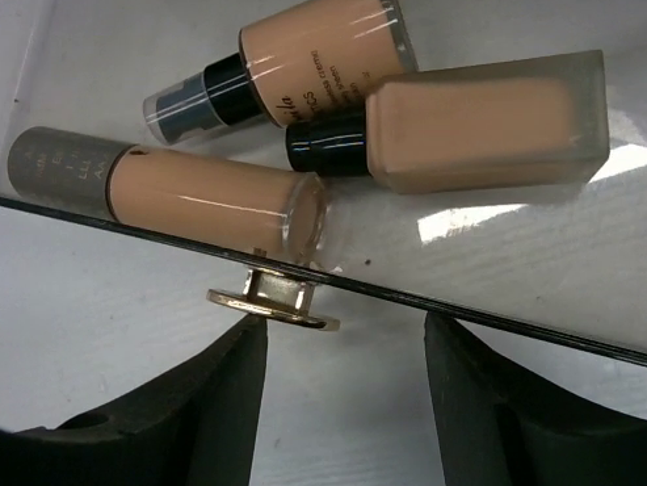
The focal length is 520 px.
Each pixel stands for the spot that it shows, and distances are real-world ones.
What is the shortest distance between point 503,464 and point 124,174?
0.158 meters

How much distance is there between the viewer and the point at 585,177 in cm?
16.0

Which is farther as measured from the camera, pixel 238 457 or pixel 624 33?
pixel 624 33

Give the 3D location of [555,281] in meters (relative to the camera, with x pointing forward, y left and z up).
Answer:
(0.169, -0.078, -0.013)

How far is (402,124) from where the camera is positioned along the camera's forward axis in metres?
0.156

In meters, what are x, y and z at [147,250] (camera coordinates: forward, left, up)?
(0.215, 0.072, -0.003)

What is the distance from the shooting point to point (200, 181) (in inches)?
6.90

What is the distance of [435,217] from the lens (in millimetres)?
184

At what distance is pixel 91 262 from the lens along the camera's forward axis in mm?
221

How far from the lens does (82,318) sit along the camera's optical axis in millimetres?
218

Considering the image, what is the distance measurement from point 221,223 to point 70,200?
66mm

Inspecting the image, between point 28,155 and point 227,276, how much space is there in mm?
89

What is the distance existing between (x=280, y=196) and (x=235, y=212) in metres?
0.016

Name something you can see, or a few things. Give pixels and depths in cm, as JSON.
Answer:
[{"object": "square frosted bottle", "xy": [490, 128], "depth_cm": 14.7}, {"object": "pump bottle", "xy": [307, 41], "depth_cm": 16.3}, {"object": "grey-capped bottle", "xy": [189, 193], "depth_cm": 17.5}]

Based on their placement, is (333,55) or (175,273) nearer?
(333,55)

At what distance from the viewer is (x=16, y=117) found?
0.808ft

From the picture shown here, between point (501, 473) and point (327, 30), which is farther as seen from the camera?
point (327, 30)

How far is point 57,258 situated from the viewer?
0.744 ft
